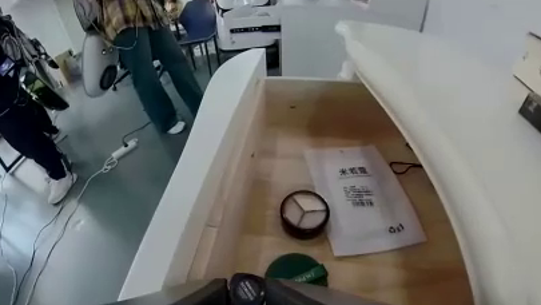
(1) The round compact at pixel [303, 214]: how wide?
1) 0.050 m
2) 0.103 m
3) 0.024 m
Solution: 1
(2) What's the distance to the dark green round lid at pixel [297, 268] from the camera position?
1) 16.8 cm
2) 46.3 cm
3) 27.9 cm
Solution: 1
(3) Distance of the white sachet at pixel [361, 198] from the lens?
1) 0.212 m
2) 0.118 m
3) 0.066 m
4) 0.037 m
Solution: 1
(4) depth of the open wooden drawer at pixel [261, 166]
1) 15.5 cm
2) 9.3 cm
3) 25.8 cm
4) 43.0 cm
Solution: 3
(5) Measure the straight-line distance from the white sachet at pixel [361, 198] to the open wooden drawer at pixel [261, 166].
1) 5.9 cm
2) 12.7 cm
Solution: 2
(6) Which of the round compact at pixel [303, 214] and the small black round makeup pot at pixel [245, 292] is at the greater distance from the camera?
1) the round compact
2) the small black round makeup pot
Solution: 1
